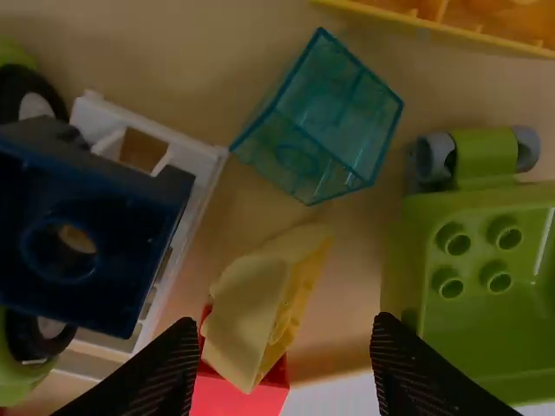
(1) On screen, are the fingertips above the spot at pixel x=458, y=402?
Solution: yes
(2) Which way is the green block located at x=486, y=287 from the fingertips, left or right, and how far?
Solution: right by 5.6cm
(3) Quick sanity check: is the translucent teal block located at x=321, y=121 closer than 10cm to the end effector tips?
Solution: yes
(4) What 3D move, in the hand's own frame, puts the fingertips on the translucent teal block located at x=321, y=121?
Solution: right by 0.9cm; up by 5.6cm; forward by 1.6cm
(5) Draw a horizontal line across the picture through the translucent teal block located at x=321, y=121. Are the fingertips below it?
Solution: yes
